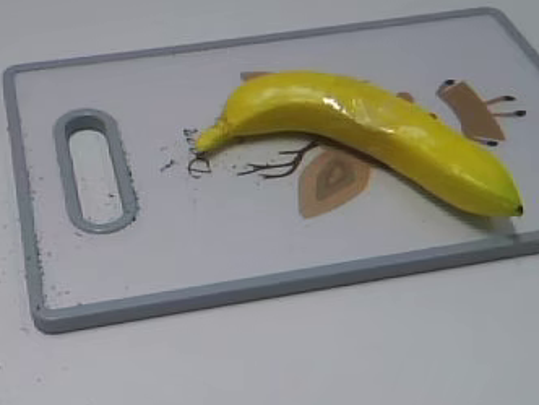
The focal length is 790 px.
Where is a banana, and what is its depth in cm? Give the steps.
Position in the image: (369, 130)
Opposite edges: (226, 104), (505, 167)
Span in the image = sqrt((505 - 226)^2 + (167 - 104)^2) = 286 px
True span: about 16.5 cm
Distance = focal length * true span / span in the image = 790 * 16.5 / 286 = 45.6 cm
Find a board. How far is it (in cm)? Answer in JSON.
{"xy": [194, 293], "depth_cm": 42.8}
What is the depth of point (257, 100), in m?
0.485
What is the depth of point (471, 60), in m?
0.554
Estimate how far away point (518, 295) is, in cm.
42.8
